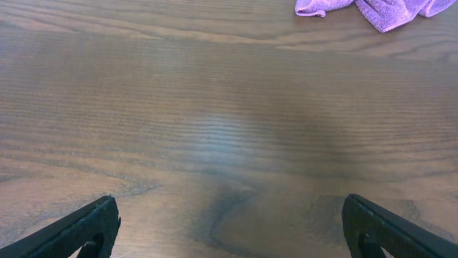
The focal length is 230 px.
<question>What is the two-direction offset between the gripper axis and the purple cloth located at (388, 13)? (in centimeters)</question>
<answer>Right 21.6 centimeters, up 8.2 centimeters.</answer>
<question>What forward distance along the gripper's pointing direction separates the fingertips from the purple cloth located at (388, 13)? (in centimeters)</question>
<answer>Roughly 27.5 centimeters.</answer>
